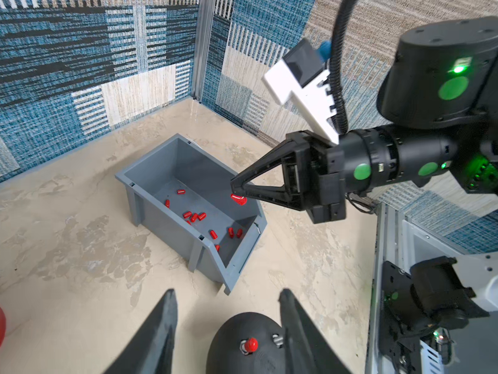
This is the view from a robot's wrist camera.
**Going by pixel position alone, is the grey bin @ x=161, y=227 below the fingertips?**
No.

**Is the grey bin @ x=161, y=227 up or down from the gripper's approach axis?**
down

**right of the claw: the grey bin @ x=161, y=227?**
No.

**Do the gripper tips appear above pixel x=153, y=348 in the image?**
Yes.

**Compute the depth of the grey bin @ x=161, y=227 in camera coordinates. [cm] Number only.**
36.4

